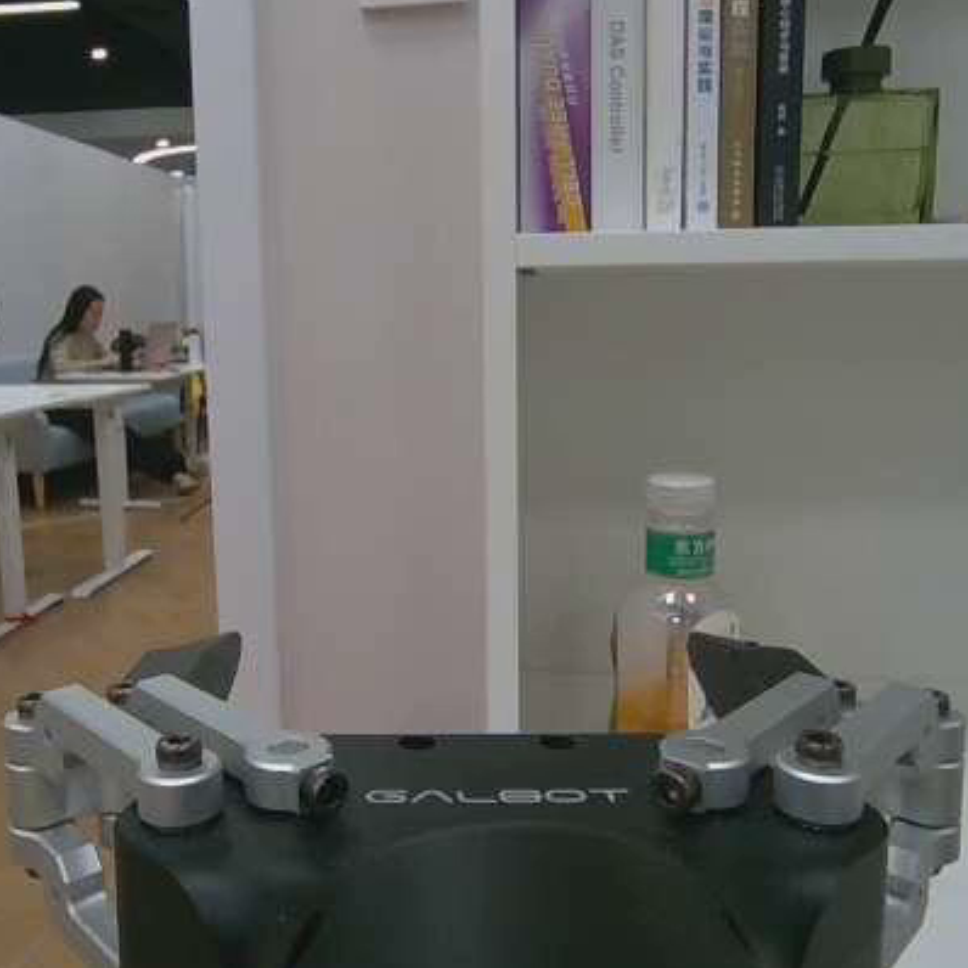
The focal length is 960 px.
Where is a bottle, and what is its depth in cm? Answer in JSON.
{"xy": [660, 699], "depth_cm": 56.5}
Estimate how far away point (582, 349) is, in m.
0.760
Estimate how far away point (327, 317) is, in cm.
79.2
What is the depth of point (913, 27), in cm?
69.6
